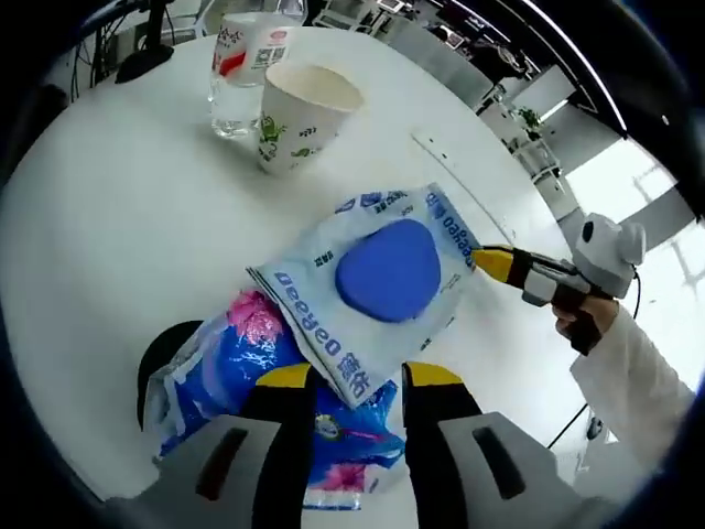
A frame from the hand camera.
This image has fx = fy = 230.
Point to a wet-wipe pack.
(380, 281)
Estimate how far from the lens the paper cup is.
Looks like 0.115 m.
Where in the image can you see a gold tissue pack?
I can't answer that: there isn't a gold tissue pack in the photo.
